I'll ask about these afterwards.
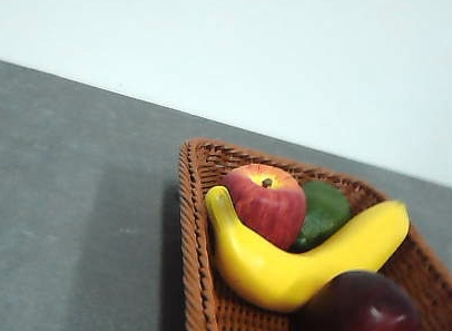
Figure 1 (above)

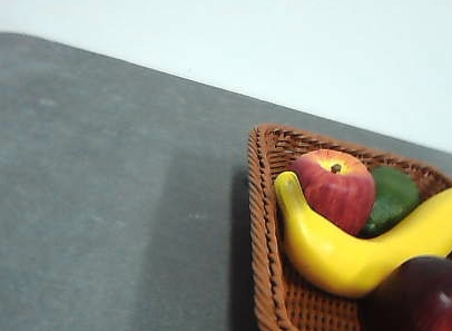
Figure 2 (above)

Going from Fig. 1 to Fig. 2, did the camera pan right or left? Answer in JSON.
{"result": "left"}

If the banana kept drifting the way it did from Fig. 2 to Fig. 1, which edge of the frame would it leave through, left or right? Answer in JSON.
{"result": "left"}

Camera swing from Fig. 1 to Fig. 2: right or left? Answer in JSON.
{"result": "left"}

